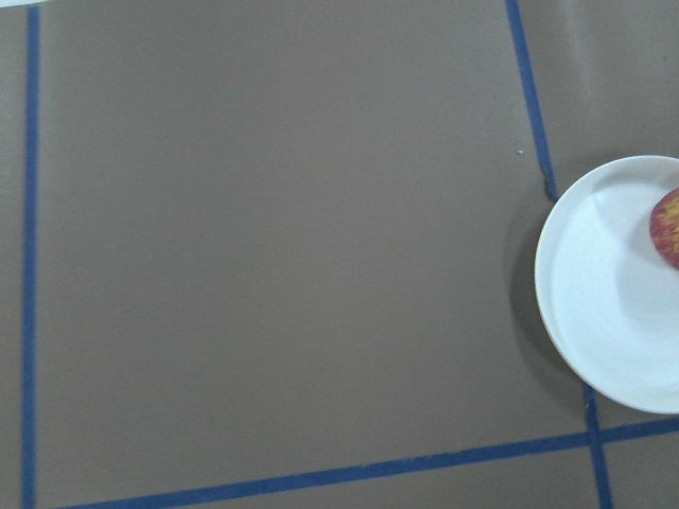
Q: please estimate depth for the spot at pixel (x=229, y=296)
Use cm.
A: In this image, the depth of the spot at pixel (x=229, y=296) is roughly 37.3cm.
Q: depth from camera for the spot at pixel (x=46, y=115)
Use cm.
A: The distance between the lens and the spot at pixel (x=46, y=115) is 39.4cm.
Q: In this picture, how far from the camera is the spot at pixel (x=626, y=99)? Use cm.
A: The z-distance from the camera to the spot at pixel (x=626, y=99) is 40.5cm.
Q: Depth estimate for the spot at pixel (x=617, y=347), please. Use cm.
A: The spot at pixel (x=617, y=347) lies at roughly 36.8cm from the camera.
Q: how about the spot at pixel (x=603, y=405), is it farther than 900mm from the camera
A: no
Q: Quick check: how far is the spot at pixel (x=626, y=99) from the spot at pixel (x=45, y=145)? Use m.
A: The actual distance between the spot at pixel (x=626, y=99) and the spot at pixel (x=45, y=145) is close to 0.472m.
